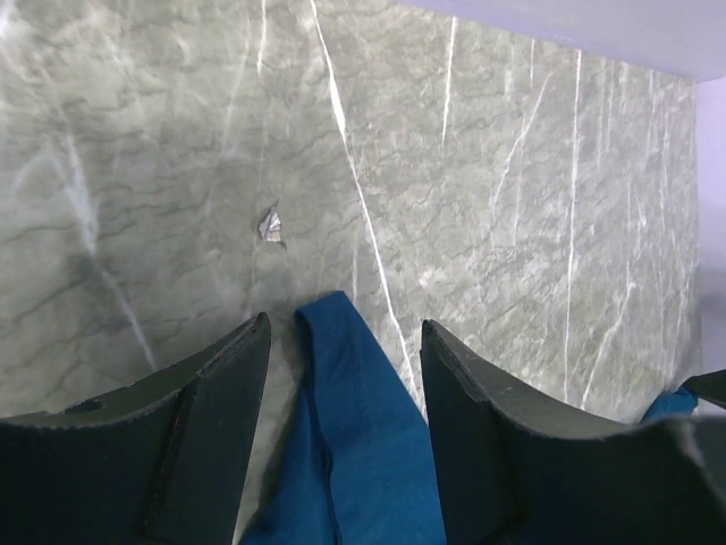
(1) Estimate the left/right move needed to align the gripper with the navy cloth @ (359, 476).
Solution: right by 0.5 centimetres
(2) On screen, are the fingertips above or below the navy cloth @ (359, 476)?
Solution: above
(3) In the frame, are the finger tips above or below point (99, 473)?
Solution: above
